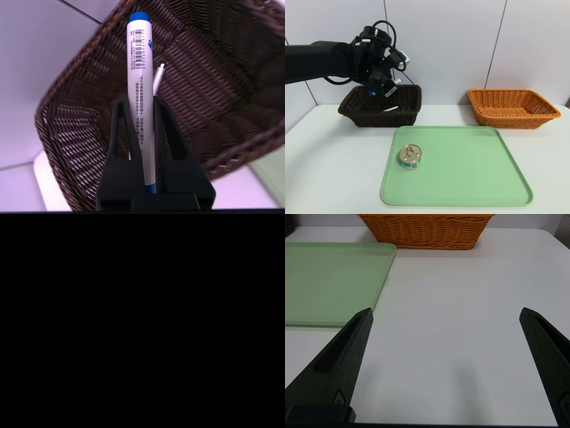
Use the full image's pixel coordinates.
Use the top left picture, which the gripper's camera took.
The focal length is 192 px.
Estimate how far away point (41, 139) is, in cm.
28.1
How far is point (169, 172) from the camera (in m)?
0.077
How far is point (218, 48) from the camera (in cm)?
23.7
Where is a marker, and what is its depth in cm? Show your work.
Position in the image: (140, 74)
Opposite edges: (129, 103), (153, 102)
Apparent span = √((153 - 129)² + (103 - 102)²) = 24 px
Real span ≈ 1.4 cm
Depth = focal length · real span / apparent span = 192 · 1.4 / 24 = 11.2 cm
